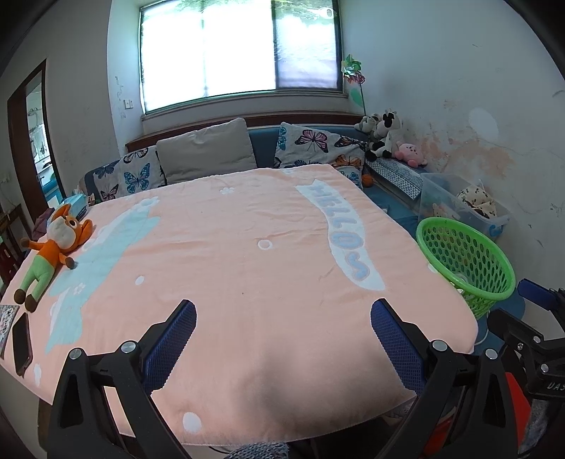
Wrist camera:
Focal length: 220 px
Operator: Which one is more distant from the lens: point (262,420) or point (328,156)?
Robot: point (328,156)
Operator: Between point (328,156) and point (414,204), how far is it? Measure in centimeters. Round it.
Robot: roughly 59 cm
Operator: Quick one: depth of point (376,147)? Measure in centimeters. Round it.
Robot: roughly 130 cm
Operator: Which sits further from the lens, point (329,212) or point (414,204)?
Robot: point (414,204)
Operator: Which has the lower depth value, point (220,122) or point (355,360)?
Robot: point (355,360)
Operator: What is the distance between point (262,420) and point (220,122), measured point to point? Measure in centimeters. Round it.
Robot: roughly 180 cm
